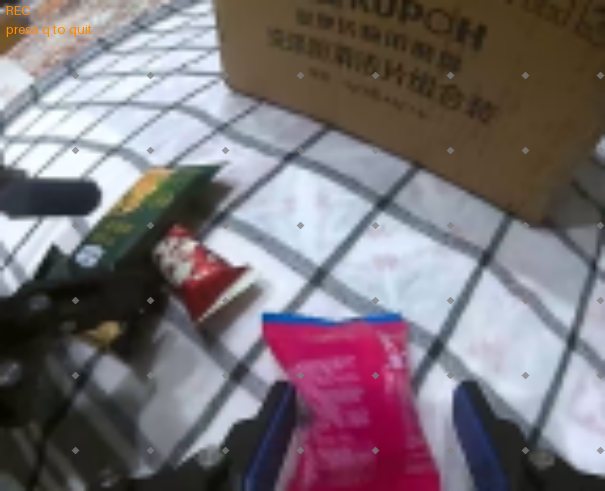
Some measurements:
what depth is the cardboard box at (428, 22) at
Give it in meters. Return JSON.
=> {"result_m": 0.127}
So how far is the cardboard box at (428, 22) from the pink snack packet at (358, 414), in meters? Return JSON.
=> {"result_m": 0.157}
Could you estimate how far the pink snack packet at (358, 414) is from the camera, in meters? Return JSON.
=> {"result_m": 0.109}
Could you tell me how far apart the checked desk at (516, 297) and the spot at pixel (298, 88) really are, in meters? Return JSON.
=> {"result_m": 0.171}
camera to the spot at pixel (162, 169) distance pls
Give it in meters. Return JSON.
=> {"result_m": 0.186}
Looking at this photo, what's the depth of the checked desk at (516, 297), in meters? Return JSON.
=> {"result_m": 0.148}
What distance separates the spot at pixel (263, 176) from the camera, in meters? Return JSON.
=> {"result_m": 0.200}
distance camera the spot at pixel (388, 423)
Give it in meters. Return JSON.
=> {"result_m": 0.107}
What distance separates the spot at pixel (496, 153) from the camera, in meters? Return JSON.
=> {"result_m": 0.153}
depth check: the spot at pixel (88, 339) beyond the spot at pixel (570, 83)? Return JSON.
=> {"result": true}
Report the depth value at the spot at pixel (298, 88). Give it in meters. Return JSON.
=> {"result_m": 0.208}
